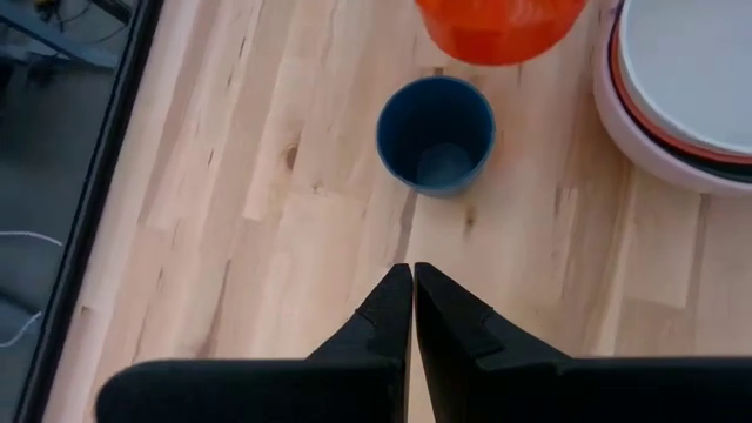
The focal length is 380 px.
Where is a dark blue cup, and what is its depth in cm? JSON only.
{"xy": [437, 127], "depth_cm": 32.0}
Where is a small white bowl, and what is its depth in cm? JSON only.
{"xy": [685, 46], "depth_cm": 24.9}
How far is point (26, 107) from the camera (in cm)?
183.9
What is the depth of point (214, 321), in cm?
38.5
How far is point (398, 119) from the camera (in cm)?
28.0
